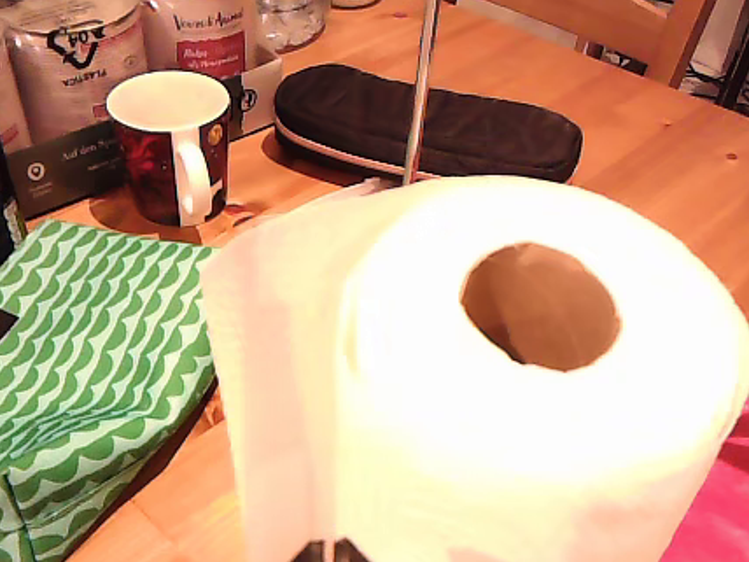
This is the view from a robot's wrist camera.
(1) Pulling a string tight with the mug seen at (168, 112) as the anchor and the paper towel roll as the far end, which way does it stretch in the image, left or right?
1. left
2. right
Solution: 2.
(2) If the aim is to nudge the paper towel roll so it ends up further from the mug, should the gripper contact the paper towel roll on its right or left side from the camera's perspective?
1. right
2. left
Solution: 2.
(3) Cropping away the lower part of the picture bit by bit, which of the paper towel roll or the mug is the last to remain?
1. the paper towel roll
2. the mug
Solution: 2.
